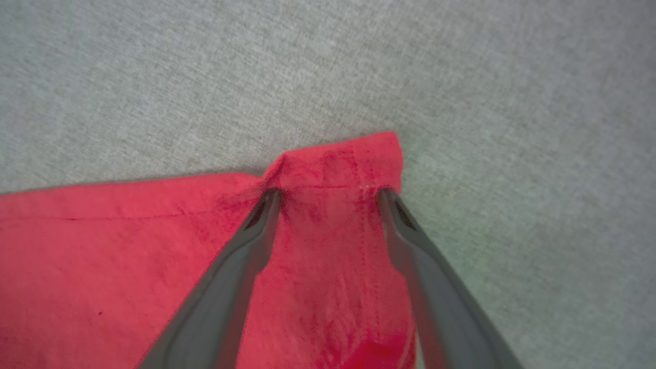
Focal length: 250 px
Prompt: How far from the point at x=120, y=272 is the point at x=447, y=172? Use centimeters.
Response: about 14.3 centimeters

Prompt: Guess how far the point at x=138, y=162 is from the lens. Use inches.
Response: about 3.9 inches

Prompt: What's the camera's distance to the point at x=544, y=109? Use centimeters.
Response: about 9.4 centimeters

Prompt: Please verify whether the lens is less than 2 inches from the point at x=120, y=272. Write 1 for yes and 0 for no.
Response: 0

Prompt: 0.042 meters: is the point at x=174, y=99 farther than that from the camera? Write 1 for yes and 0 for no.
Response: 1

